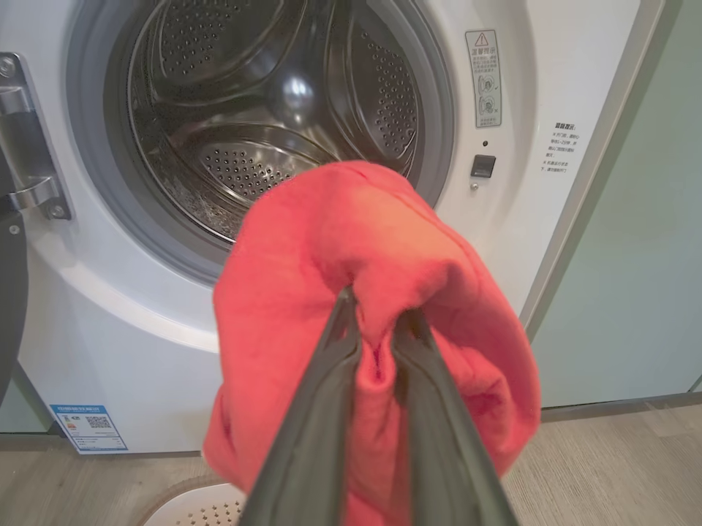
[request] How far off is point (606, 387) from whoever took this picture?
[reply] 570 millimeters.
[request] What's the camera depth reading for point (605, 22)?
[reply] 260 millimeters.
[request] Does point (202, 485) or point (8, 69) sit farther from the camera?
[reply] Point (202, 485).
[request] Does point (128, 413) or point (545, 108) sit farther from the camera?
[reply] Point (128, 413).
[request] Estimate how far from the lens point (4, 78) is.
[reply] 285 millimeters.
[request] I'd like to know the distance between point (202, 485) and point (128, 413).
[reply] 162 millimeters.
